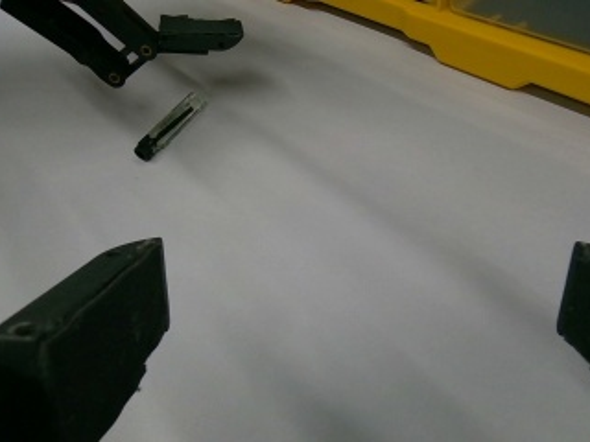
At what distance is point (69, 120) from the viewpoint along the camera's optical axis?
254 mm

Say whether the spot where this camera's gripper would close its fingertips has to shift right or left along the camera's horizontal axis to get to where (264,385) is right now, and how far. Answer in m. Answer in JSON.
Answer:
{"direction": "left", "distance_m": 0.027}

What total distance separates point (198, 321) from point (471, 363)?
0.099 m

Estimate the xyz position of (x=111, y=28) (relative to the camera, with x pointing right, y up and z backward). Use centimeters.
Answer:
(-8.5, 9.0, -19.2)

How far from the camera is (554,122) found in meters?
0.194

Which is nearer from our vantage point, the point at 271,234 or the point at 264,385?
the point at 264,385

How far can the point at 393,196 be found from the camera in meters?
0.179

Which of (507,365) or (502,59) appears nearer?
(507,365)

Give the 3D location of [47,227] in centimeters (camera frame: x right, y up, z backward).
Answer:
(-11.8, -0.3, -19.8)

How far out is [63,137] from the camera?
0.244 metres

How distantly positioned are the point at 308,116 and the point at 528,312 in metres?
0.146

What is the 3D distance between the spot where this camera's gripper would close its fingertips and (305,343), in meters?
0.050

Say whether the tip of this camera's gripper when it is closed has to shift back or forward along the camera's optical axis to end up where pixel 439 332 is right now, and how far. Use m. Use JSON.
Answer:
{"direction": "forward", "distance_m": 0.026}

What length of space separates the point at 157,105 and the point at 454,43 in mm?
180

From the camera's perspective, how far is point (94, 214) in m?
0.199

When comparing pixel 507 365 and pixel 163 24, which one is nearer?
pixel 507 365

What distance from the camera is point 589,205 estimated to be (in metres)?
0.160

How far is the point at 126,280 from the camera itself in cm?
7.6

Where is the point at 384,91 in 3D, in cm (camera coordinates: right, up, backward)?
(5.2, 7.5, -22.9)

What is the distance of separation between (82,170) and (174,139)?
51mm

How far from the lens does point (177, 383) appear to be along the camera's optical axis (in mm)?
141

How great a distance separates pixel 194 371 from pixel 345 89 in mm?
172

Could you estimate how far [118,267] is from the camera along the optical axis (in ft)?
0.253

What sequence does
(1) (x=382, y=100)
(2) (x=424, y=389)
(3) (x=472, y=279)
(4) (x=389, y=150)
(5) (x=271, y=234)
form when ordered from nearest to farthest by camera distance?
1. (2) (x=424, y=389)
2. (3) (x=472, y=279)
3. (5) (x=271, y=234)
4. (4) (x=389, y=150)
5. (1) (x=382, y=100)

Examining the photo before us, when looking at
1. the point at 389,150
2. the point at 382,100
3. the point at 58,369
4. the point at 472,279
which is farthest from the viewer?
the point at 382,100

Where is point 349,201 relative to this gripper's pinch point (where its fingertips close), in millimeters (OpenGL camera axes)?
(8, 15, -69)

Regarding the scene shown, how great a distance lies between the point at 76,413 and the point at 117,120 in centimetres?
21.6
